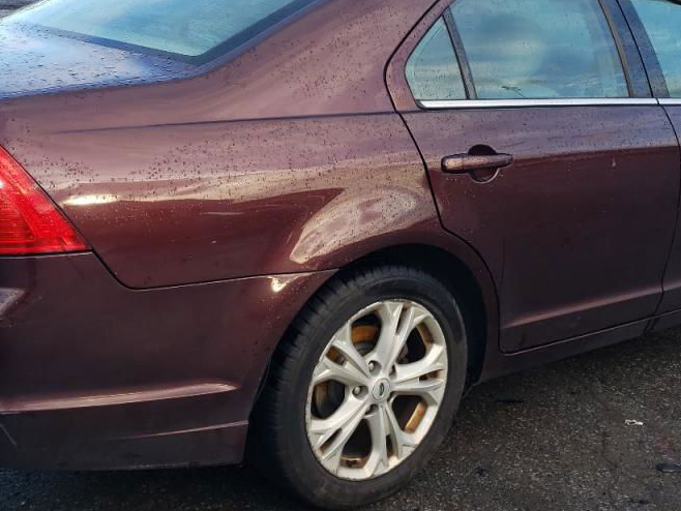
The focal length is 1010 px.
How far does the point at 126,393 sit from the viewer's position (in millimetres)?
2524

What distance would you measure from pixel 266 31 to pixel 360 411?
1.11 meters

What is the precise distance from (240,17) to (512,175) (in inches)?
37.3

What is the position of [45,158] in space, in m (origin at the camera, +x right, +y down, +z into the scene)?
(-0.68, -0.22, 2.36)

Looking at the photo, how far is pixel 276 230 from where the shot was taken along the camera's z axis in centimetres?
261

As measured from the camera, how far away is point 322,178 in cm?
269

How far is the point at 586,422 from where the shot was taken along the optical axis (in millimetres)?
3658

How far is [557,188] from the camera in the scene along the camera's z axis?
10.5ft

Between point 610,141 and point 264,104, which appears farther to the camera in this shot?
point 610,141

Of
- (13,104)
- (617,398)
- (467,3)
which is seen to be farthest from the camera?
(617,398)

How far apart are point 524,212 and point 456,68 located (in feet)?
1.61

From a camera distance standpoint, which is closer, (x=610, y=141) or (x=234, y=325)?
(x=234, y=325)

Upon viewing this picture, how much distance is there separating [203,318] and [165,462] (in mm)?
406

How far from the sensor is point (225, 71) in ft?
8.79

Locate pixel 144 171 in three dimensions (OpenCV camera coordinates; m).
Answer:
(-0.47, -0.20, 2.44)

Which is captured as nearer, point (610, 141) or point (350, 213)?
point (350, 213)

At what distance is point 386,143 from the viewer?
2824mm

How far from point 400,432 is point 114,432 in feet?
2.94

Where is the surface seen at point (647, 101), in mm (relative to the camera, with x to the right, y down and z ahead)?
(1088, -545, 3539)

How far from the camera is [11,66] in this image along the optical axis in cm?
272

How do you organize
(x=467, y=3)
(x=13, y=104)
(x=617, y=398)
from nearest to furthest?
1. (x=13, y=104)
2. (x=467, y=3)
3. (x=617, y=398)

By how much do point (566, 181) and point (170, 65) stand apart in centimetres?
131

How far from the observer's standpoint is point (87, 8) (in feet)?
11.4
